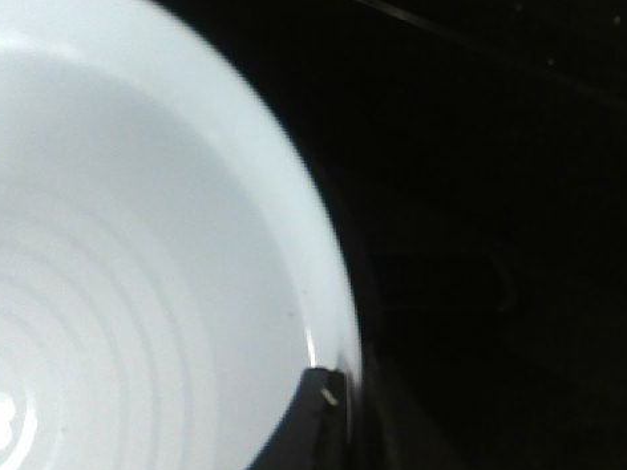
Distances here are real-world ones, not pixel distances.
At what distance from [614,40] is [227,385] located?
0.359 ft

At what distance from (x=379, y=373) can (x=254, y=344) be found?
0.04 metres

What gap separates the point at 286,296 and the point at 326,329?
13 mm

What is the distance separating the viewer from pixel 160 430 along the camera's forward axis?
141mm

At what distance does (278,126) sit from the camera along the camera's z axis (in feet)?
0.46

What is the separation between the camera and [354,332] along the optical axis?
0.12 metres

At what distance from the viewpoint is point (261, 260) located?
142 mm

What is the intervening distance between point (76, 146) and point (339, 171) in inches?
2.41

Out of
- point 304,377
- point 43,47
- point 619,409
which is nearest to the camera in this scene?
point 304,377

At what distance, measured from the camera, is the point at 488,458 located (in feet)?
0.44

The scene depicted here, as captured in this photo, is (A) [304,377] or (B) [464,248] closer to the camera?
(A) [304,377]

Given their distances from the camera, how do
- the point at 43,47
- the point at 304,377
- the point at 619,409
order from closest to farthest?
the point at 304,377 < the point at 619,409 < the point at 43,47

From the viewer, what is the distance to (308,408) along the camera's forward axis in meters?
0.10

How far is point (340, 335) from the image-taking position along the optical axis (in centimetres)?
12.7

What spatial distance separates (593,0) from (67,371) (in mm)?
140

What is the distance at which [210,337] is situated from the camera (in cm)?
14.2

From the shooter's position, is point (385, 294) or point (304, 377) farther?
point (385, 294)

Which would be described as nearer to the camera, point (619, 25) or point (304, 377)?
point (304, 377)

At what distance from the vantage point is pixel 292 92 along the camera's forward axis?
0.15 meters

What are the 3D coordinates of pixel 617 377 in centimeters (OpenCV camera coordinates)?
(6.2, 2.9, 13.2)

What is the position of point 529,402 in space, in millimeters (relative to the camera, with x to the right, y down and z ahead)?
(45, 35, 134)

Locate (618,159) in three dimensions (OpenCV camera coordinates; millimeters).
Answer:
(64, -16, 135)
